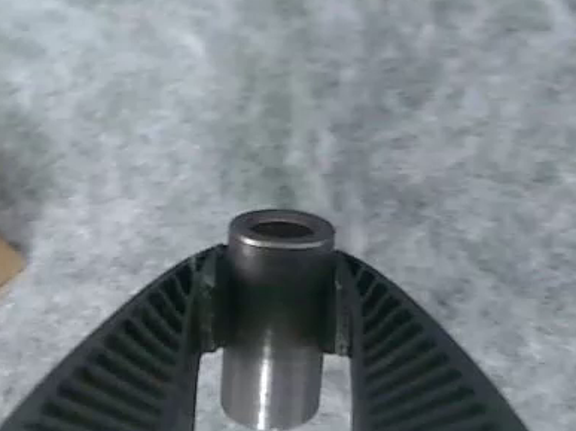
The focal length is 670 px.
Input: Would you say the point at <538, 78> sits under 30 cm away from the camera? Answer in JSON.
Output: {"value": true}
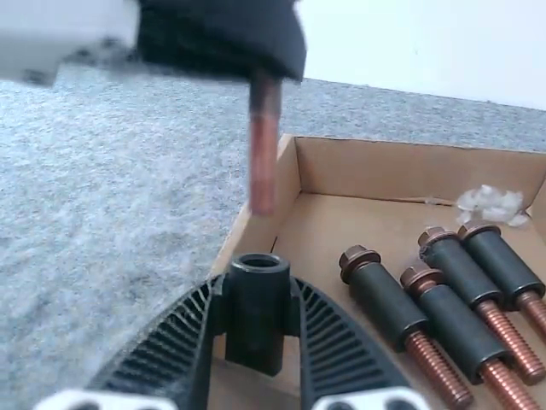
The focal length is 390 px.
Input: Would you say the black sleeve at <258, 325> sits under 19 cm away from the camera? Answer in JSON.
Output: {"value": true}
